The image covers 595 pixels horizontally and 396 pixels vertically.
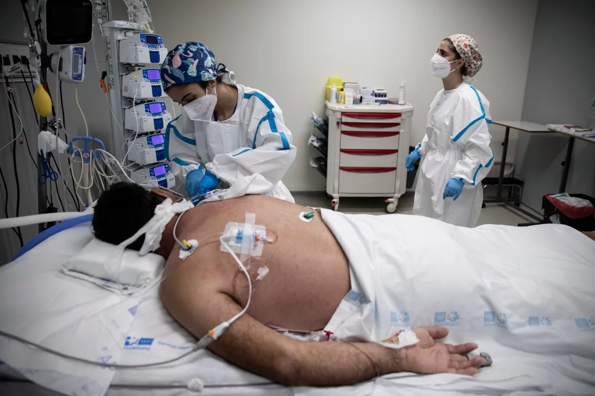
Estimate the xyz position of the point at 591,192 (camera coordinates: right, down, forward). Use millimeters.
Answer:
(2269, -43, 3176)

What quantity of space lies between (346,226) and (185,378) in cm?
67

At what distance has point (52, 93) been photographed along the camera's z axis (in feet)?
7.92

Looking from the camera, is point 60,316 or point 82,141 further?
point 82,141

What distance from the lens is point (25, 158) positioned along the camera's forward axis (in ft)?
7.00

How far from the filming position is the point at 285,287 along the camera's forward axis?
4.01ft

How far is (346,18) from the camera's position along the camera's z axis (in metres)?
3.76

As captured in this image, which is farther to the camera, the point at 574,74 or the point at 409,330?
the point at 574,74

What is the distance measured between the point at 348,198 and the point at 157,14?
2464 millimetres

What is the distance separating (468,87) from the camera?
2449 mm

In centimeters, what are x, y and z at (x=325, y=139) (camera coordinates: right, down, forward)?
(26, -56, 393)

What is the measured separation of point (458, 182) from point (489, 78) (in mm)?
2244

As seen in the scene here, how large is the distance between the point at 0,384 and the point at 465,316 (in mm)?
1282

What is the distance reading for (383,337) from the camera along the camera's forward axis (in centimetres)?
121

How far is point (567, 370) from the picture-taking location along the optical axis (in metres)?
1.14

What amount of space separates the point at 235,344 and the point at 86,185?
161cm

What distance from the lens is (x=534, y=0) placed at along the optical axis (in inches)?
151

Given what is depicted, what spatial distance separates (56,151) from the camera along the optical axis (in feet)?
6.15

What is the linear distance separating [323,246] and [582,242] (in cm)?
96

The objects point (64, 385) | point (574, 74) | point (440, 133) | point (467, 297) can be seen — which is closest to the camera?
point (64, 385)

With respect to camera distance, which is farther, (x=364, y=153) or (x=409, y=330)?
(x=364, y=153)

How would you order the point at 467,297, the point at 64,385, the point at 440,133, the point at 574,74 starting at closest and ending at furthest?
the point at 64,385
the point at 467,297
the point at 440,133
the point at 574,74

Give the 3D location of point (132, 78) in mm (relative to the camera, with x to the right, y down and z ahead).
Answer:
(-1001, -726, 2504)
